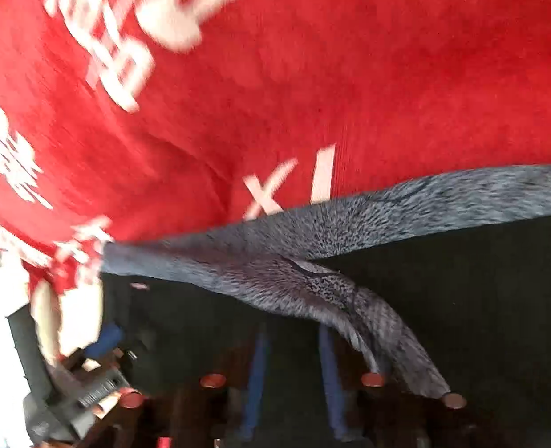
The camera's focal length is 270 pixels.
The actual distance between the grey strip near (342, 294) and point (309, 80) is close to 15 centimetres.
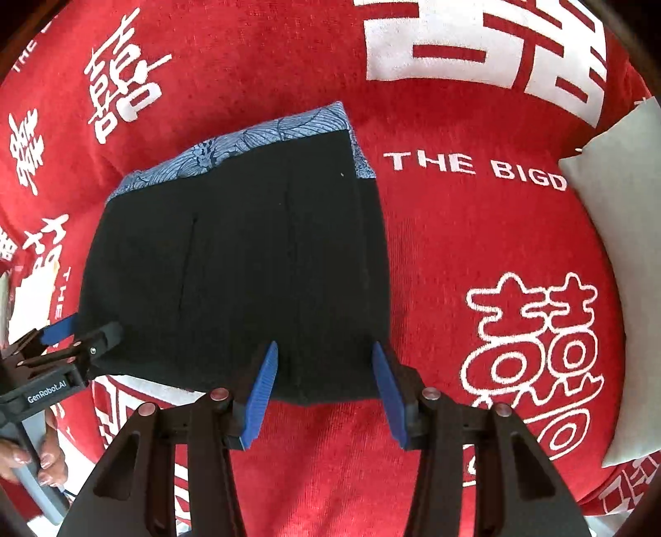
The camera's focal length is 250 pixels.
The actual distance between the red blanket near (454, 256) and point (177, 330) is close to 21 centimetres.
